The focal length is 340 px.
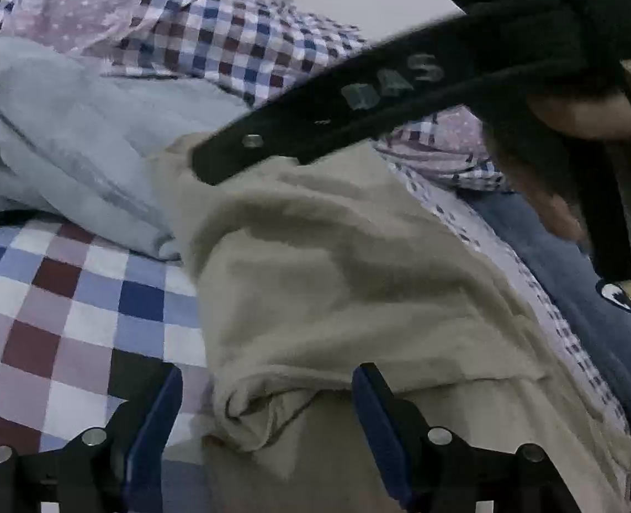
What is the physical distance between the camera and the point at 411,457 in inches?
2.75

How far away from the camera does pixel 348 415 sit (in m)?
0.171

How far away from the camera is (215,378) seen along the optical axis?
0.148 meters

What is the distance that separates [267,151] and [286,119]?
11 millimetres

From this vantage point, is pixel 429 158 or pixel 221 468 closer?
pixel 221 468

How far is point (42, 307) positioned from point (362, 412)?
0.156 meters

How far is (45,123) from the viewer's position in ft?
0.530

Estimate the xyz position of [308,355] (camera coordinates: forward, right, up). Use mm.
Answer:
(159, -3, -47)

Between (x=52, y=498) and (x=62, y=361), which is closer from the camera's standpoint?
(x=52, y=498)

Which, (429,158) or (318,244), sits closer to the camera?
(318,244)

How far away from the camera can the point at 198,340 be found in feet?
0.555

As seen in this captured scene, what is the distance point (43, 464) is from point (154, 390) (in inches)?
1.58

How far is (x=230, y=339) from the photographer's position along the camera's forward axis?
155mm

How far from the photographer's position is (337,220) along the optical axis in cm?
20.0

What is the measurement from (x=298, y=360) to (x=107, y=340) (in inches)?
3.71

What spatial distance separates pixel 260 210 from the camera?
0.604 ft

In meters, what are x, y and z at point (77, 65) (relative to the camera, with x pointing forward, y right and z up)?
(0.197, -0.187, 0.165)
